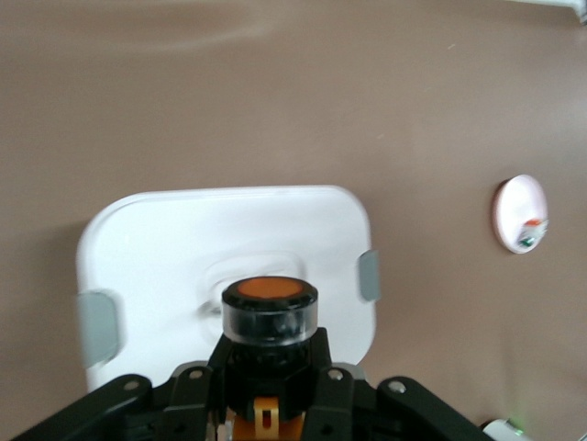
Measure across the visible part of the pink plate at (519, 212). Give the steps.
Physical span ≈ 18.4 cm
Edges: (520, 175), (520, 253)
Apparent span = 253 − 175 = 78 px
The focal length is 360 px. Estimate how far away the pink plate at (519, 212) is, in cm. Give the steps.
Depth = focal length × physical span / apparent span = 360 × 18.4 / 78 = 84.9 cm
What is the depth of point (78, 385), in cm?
44.3
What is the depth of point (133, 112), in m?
0.471
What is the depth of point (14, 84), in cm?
41.4
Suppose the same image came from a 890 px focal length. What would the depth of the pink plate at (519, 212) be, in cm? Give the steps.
Depth = focal length × physical span / apparent span = 890 × 18.4 / 78 = 209.9 cm
